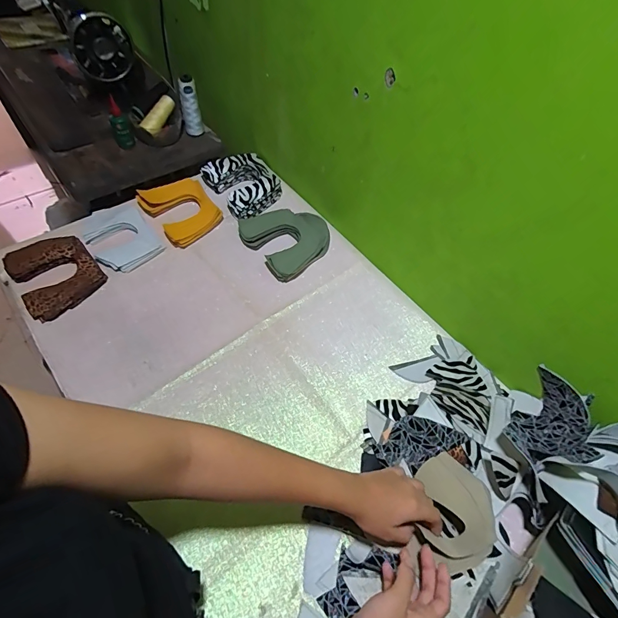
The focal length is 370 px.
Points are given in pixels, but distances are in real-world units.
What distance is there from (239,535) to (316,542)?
105mm

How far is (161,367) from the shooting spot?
626 millimetres

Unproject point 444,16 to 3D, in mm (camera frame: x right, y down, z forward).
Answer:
(166, -360, 454)

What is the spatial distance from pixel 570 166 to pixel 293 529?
0.57 meters

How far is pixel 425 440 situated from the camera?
0.55 meters

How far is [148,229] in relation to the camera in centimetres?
78.1

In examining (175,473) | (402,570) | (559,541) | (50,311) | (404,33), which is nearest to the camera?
(175,473)

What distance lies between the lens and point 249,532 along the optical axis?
504 millimetres

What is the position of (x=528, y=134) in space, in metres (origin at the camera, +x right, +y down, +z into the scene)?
(0.267, -0.212, 0.447)

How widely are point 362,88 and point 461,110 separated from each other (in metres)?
0.17

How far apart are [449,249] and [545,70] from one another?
0.27m

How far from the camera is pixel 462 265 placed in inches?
23.82

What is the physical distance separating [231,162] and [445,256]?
52.8 cm

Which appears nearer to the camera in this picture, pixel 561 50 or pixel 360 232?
pixel 561 50

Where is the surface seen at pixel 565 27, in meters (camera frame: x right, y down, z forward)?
(0.261, -0.286, 0.374)

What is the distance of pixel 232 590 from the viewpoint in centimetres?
46.8

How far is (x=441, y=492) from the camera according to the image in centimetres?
50.6

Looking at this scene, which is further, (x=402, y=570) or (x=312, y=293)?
(x=312, y=293)

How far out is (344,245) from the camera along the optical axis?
2.615 feet

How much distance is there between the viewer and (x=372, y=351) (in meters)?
0.67

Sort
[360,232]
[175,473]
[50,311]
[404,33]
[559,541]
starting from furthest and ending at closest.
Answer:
[360,232]
[50,311]
[404,33]
[559,541]
[175,473]

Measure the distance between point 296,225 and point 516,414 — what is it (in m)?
0.55

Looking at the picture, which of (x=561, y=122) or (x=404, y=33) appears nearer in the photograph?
(x=561, y=122)
